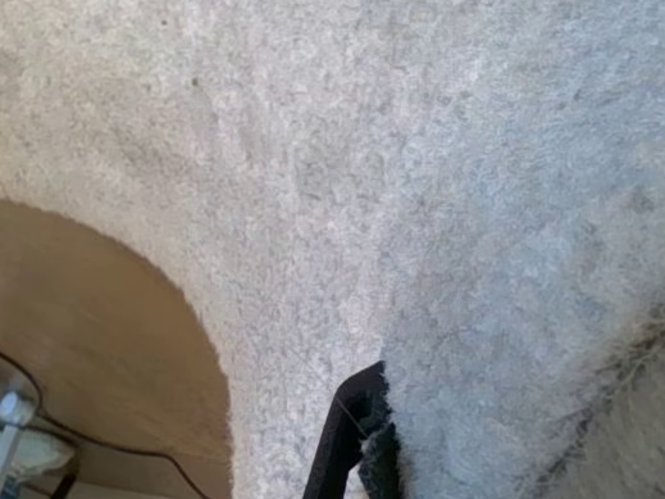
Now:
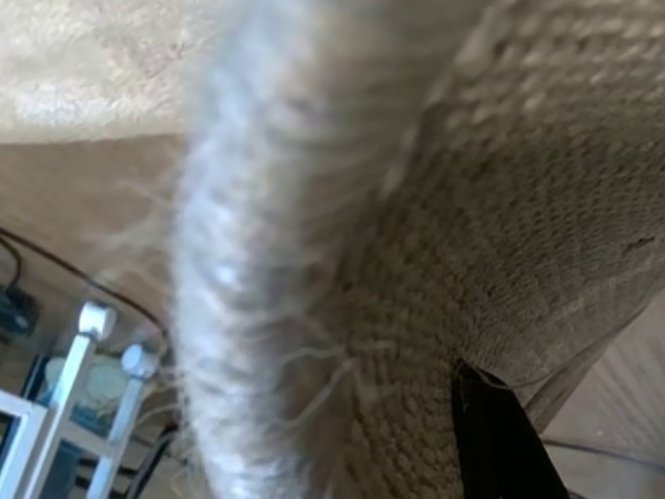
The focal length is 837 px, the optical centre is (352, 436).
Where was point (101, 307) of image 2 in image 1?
out of view
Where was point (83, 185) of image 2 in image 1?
out of view
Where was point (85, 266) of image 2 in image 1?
out of view
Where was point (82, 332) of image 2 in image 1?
out of view
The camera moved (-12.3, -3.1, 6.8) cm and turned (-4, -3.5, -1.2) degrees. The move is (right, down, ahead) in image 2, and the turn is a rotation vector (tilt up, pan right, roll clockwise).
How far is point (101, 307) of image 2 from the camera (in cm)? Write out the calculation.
Same point in image 1: out of view, so can't triangulate
Depth ~ 104.5 cm
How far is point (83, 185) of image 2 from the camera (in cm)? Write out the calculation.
Same point in image 1: out of view, so can't triangulate
Depth ~ 72.3 cm
